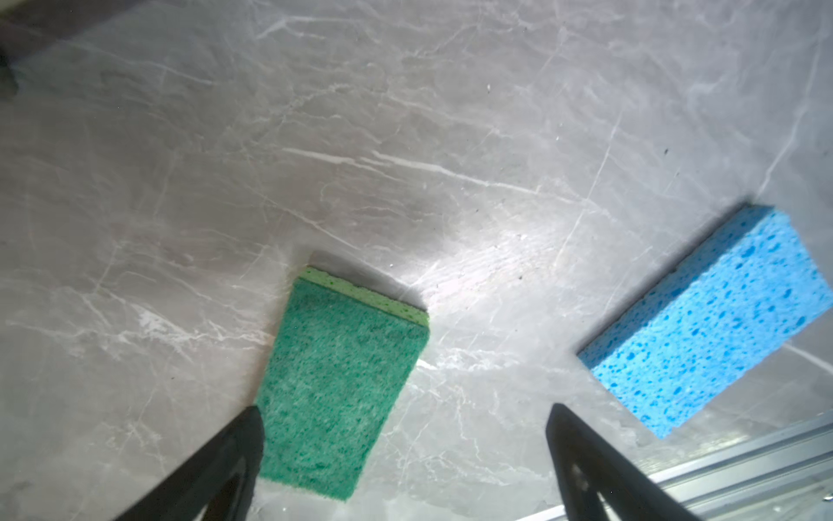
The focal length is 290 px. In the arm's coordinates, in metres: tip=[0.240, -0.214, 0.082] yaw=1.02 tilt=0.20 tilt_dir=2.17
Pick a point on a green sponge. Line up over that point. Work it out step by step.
Green sponge: pixel (351, 341)
Spot straight below the gripper: (398, 335)
Offset right in the image ≈ -0.024 m
Offset up in the image ≈ -0.003 m
Image right, in the arm's axes = (cos(yaw), sin(yaw)) = (cos(1.02), sin(1.02)) = (0.523, 0.852)
Image up, in the arm's axes = (-sin(yaw), cos(yaw)) = (-0.852, 0.523)
Move = offset right * image right + offset up * image up = -0.024 * (0.523, 0.852) + (-0.003) * (-0.852, 0.523) = (-0.010, -0.022) m
Target = tip + move = (0.240, -0.214) + (-0.010, -0.022) = (0.230, -0.236) m
Length of the move = sqrt((-0.010)^2 + (-0.022)^2) = 0.024 m
Lined up to begin with (within 0.02 m)? 0.024 >= 0.02, so no
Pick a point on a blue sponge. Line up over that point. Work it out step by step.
Blue sponge: pixel (747, 290)
Spot straight below the gripper: (398, 335)
Offset right in the image ≈ 0.187 m
Offset up in the image ≈ 0.014 m
Image right, in the arm's axes = (cos(yaw), sin(yaw)) = (cos(1.02), sin(1.02)) = (0.523, 0.852)
Image up, in the arm's axes = (-sin(yaw), cos(yaw)) = (-0.852, 0.523)
Move = offset right * image right + offset up * image up = 0.187 * (0.523, 0.852) + 0.014 * (-0.852, 0.523) = (0.086, 0.167) m
Target = tip + move = (0.240, -0.214) + (0.086, 0.167) = (0.326, -0.047) m
Length of the move = sqrt(0.086^2 + 0.167^2) = 0.188 m
Lined up to begin with (within 0.02 m)? 0.188 >= 0.02, so no
